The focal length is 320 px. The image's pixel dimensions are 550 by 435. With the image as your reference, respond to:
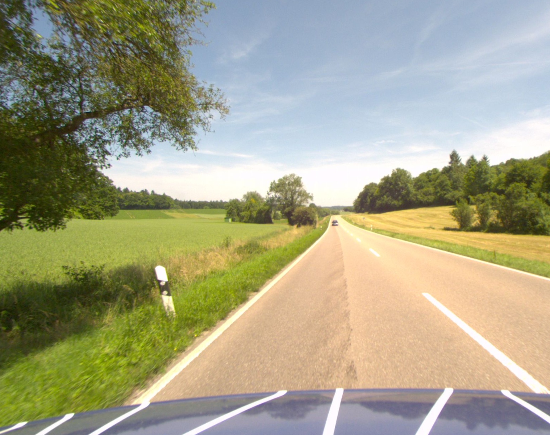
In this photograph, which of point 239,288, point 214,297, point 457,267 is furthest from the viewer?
point 457,267

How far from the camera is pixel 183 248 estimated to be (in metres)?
27.1

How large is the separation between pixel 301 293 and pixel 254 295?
3.70ft

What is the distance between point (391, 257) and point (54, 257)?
52.6ft

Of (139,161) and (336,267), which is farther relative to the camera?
(336,267)

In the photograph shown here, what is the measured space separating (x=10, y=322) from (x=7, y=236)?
213 centimetres

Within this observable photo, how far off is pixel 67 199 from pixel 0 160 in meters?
1.19

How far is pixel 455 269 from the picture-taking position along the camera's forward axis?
985cm

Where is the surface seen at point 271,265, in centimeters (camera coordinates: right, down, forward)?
(2, 179, 1212)

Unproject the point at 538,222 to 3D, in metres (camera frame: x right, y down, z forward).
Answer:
(40.77, 0.66, 42.83)

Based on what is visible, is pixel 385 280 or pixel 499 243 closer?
pixel 385 280

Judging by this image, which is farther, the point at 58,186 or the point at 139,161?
the point at 139,161

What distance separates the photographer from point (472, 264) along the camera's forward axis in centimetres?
1074

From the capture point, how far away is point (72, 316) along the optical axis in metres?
8.67

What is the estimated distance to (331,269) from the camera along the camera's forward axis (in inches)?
451

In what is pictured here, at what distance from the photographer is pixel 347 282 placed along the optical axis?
8.67 meters

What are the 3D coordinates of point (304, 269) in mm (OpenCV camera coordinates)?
(1202, 1908, 11814)

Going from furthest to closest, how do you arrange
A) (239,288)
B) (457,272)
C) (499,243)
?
(499,243) → (457,272) → (239,288)

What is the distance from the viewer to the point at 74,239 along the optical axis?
84.9ft

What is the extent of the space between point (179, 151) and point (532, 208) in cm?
5343

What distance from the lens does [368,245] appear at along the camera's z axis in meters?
21.3

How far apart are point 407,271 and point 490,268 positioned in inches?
113

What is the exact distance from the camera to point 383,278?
352 inches
